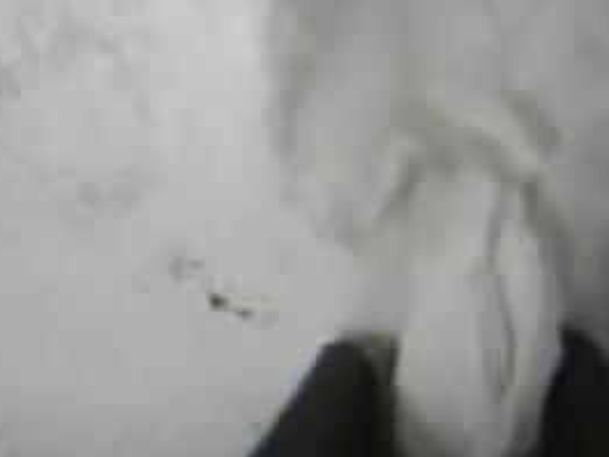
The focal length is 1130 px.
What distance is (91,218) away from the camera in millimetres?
111

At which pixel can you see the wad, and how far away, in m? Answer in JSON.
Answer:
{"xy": [513, 75], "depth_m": 0.100}

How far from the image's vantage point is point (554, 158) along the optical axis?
101 mm

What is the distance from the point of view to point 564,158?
101 millimetres

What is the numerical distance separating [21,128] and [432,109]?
3.8cm

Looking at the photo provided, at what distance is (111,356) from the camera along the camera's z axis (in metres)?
0.11

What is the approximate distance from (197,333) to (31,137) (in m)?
0.02

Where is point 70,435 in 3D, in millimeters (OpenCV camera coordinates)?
(-23, 20, 117)

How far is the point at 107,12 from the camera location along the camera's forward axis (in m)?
0.11

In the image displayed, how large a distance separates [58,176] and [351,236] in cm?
2.8

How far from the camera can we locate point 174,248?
0.11 meters

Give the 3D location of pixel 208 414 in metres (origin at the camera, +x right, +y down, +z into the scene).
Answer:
(-0.009, 0.018, 0.114)

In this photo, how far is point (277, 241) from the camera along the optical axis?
10.9 cm

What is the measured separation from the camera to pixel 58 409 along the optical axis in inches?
4.60
